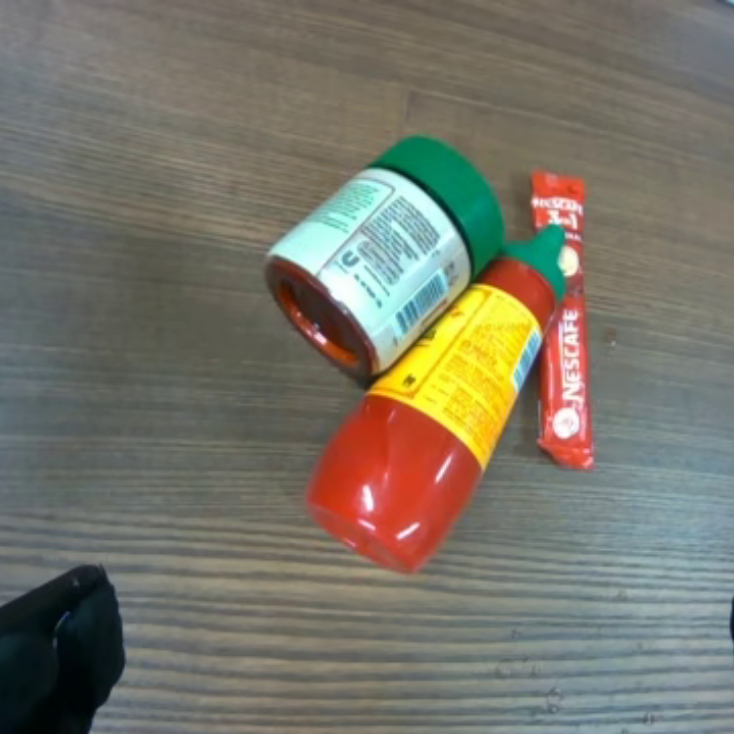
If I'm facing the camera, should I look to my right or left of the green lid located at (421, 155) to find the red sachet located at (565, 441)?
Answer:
Left.
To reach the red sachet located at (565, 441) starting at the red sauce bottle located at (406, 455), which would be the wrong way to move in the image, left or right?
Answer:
Left.
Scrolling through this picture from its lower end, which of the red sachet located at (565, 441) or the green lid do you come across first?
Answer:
The red sachet.
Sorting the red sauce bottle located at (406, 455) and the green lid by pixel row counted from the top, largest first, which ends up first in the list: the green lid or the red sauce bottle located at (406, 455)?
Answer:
The red sauce bottle.
